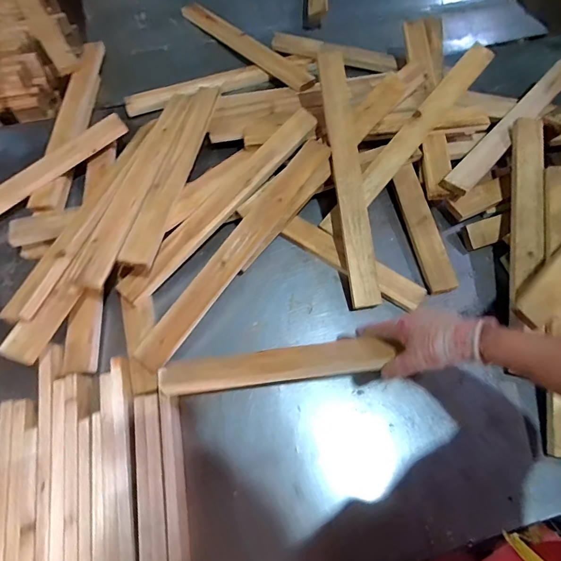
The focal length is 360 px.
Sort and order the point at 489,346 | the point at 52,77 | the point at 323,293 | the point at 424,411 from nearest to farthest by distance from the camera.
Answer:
the point at 489,346
the point at 424,411
the point at 323,293
the point at 52,77

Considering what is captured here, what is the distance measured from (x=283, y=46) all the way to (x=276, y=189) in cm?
53.3

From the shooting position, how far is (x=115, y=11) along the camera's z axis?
1.07 metres

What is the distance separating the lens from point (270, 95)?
0.87 metres

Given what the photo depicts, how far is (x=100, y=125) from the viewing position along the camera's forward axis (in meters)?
0.75

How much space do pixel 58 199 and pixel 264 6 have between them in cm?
92.7

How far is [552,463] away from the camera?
567 millimetres

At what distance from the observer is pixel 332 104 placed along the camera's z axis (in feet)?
2.29

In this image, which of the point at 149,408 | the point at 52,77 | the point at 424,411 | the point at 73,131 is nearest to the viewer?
the point at 149,408

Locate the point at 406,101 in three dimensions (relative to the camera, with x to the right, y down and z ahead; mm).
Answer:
(268, -380, 773)

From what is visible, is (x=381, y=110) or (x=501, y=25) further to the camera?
(x=501, y=25)

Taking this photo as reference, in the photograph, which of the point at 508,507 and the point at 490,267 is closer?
the point at 508,507

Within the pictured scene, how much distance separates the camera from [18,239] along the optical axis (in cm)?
66.1

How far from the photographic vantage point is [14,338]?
1.715ft

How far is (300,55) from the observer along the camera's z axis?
93.8 cm

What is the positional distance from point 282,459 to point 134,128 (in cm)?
75.2

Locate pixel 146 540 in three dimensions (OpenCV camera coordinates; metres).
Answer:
(-0.176, 0.341, 0.476)

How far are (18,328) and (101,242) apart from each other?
0.17 metres

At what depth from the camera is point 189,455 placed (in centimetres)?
56.7

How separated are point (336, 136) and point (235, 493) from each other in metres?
0.63

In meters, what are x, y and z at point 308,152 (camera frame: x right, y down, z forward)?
(0.052, -0.241, 0.686)

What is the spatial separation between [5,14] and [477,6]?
136.7 centimetres
